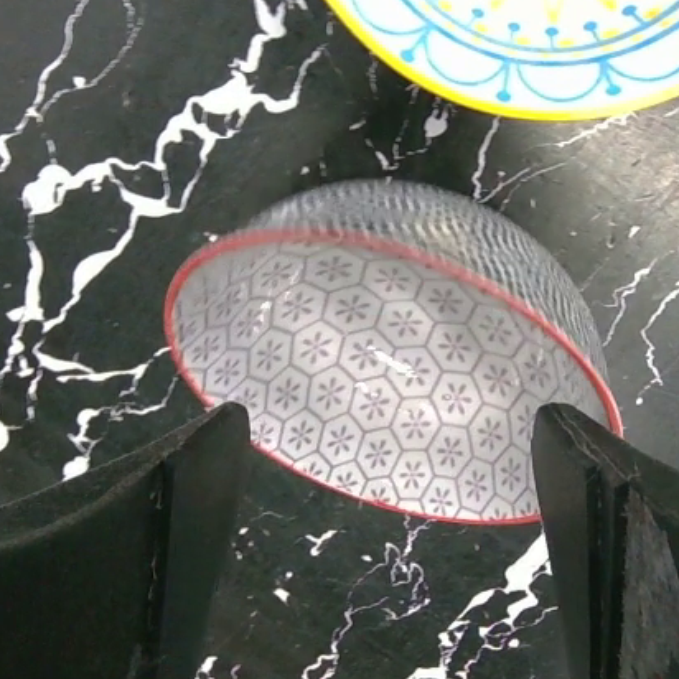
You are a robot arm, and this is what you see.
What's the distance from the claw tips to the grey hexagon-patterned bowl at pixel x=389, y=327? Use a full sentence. The gap between the jaw tips and the grey hexagon-patterned bowl at pixel x=389, y=327 is about 2.8 inches.
